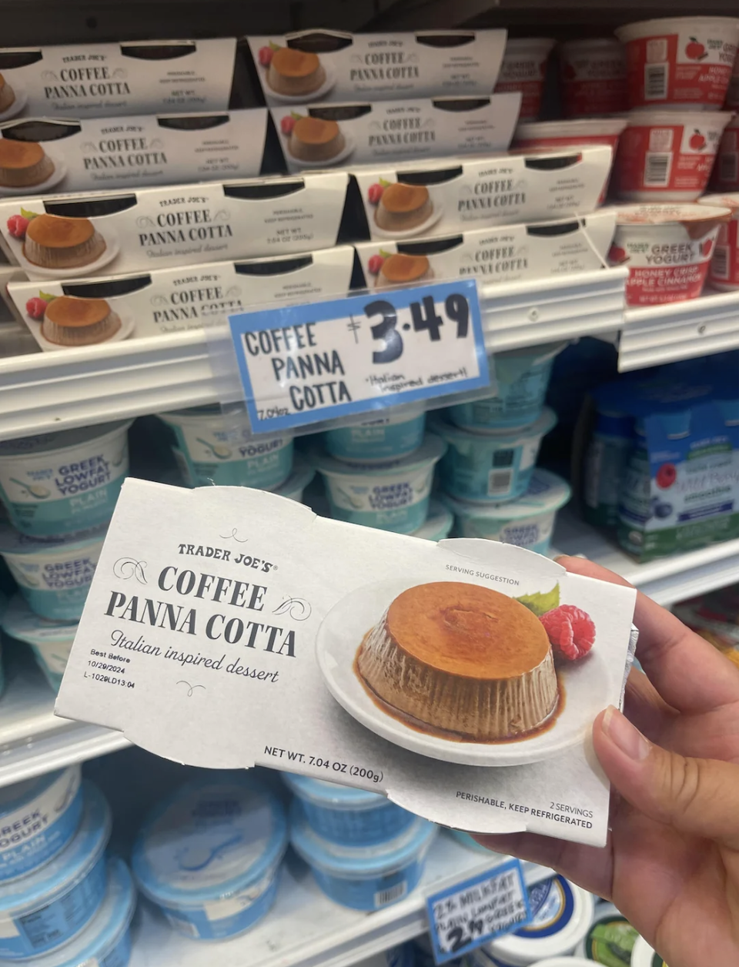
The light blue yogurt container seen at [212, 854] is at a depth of fifty-six centimetres.
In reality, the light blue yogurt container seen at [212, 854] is eleven centimetres wide.
